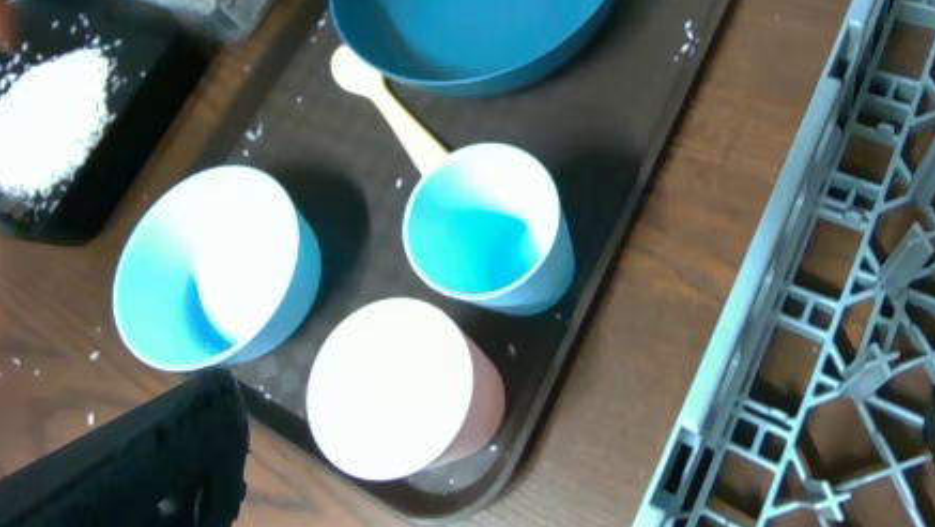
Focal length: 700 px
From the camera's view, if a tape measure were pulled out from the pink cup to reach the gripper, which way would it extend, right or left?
Right
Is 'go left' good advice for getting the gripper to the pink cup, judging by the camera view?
Yes
